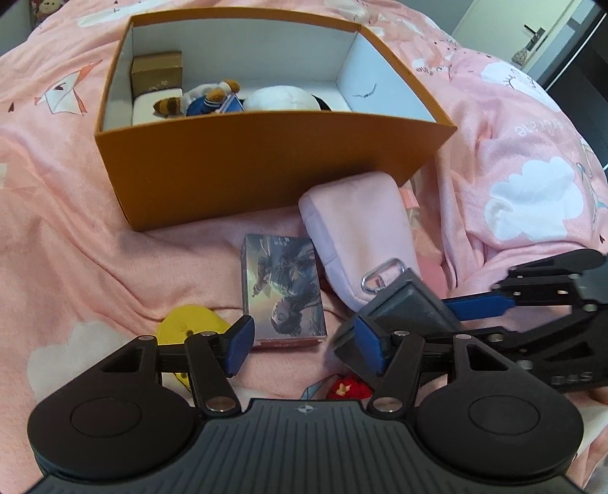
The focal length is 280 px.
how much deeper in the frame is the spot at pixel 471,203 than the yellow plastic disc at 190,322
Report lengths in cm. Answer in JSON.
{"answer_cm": 10.6}

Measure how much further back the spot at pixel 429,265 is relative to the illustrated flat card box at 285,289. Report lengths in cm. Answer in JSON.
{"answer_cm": 6.6}

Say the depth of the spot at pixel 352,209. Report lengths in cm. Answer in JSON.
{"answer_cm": 22.4}

